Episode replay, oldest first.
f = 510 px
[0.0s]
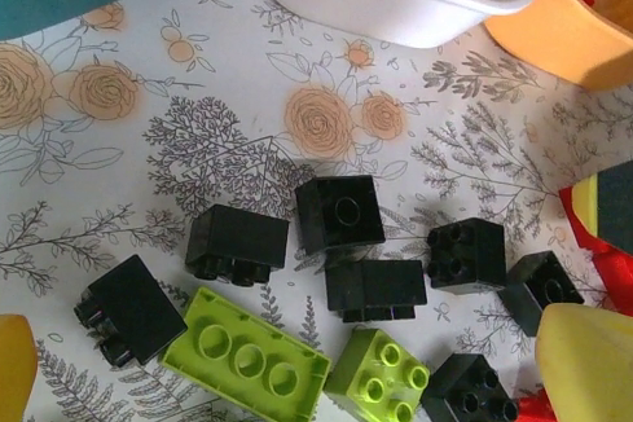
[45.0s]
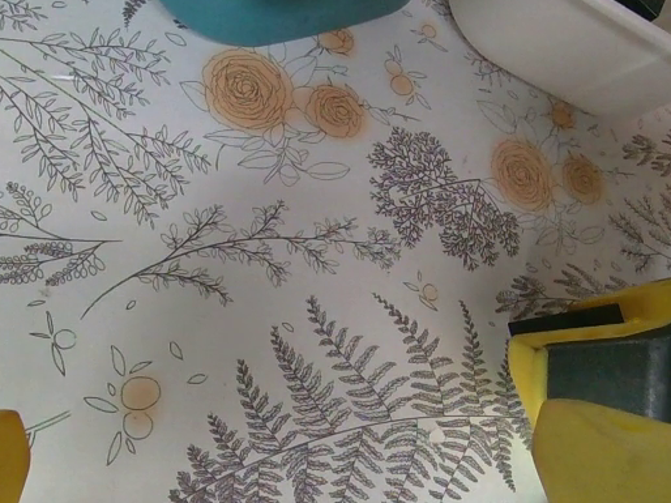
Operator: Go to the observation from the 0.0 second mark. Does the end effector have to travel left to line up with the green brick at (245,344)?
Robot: Yep
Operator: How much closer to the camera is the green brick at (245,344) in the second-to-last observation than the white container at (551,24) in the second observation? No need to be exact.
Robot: 0.04m
